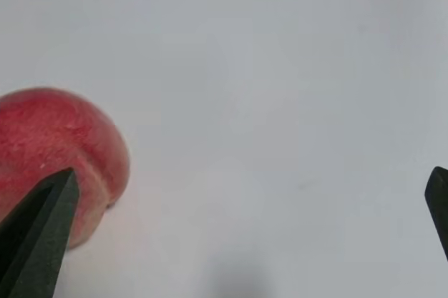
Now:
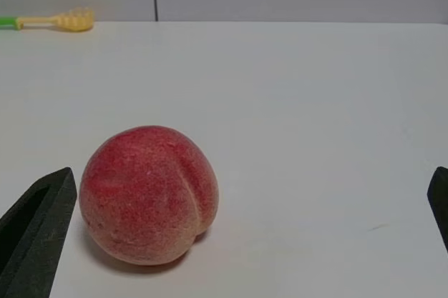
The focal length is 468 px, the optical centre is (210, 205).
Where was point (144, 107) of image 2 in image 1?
out of view
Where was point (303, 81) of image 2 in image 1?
out of view
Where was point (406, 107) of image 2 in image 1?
[343, 19]
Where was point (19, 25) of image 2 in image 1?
out of view
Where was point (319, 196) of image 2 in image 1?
[243, 142]
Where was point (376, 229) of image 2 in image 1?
[299, 186]
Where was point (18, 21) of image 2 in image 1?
out of view
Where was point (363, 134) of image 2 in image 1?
[295, 56]
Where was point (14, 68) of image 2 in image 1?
out of view
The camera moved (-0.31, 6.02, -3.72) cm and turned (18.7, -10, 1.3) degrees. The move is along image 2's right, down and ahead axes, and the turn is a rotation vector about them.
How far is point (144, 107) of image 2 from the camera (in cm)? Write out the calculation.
In image 1: out of view, so can't triangulate
Depth ≈ 42.7 cm
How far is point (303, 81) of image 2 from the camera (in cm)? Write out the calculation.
In image 1: out of view, so can't triangulate
Depth ≈ 47.0 cm
